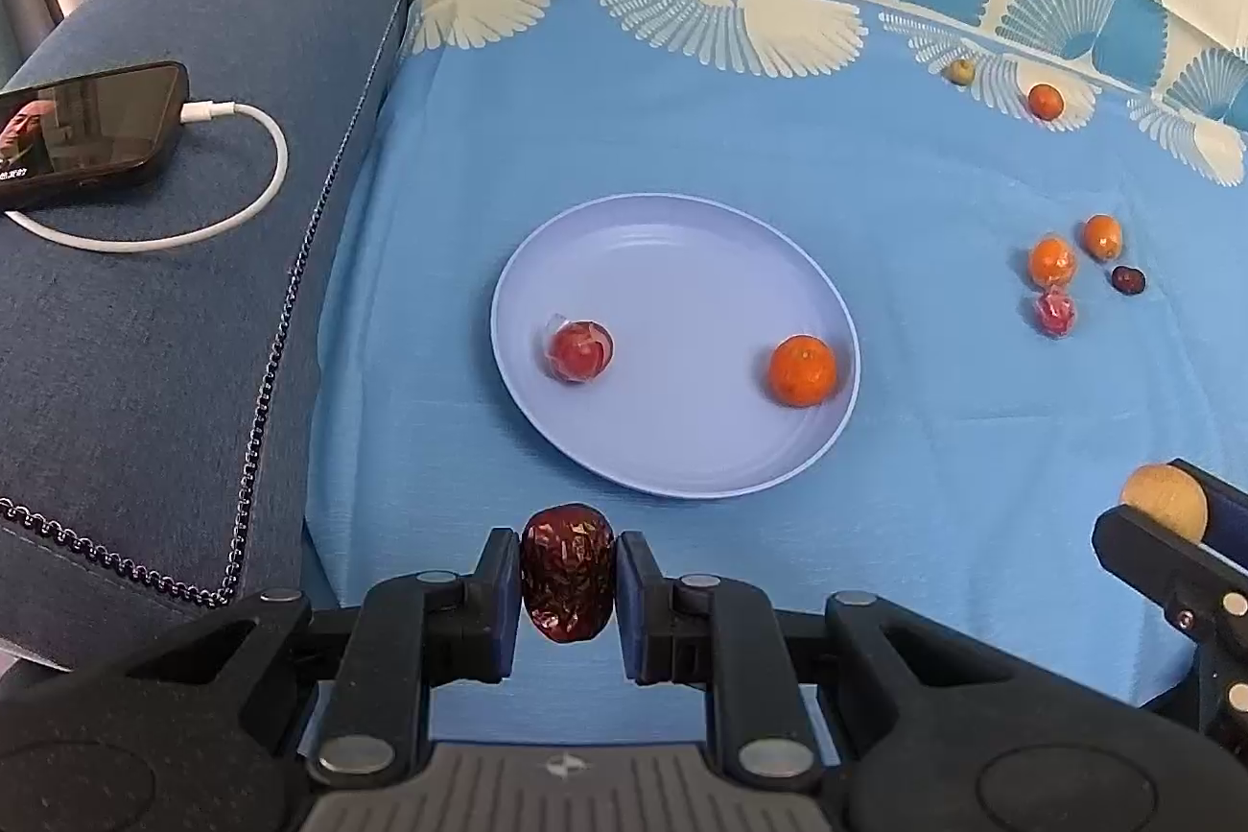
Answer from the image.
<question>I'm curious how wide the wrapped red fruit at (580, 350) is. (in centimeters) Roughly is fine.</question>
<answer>Probably around 3 centimeters.</answer>
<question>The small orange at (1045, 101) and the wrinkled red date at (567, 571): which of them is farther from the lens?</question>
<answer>The small orange is the more distant one.</answer>
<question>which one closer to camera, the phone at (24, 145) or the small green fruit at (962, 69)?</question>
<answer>The phone is closer to the camera.</answer>
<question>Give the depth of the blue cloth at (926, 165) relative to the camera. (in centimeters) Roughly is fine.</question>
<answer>51 centimeters from the camera.</answer>
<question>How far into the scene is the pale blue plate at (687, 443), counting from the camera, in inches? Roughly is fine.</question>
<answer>14 inches.</answer>
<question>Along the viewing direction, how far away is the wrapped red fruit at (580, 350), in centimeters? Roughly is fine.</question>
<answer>Maybe 36 centimeters.</answer>
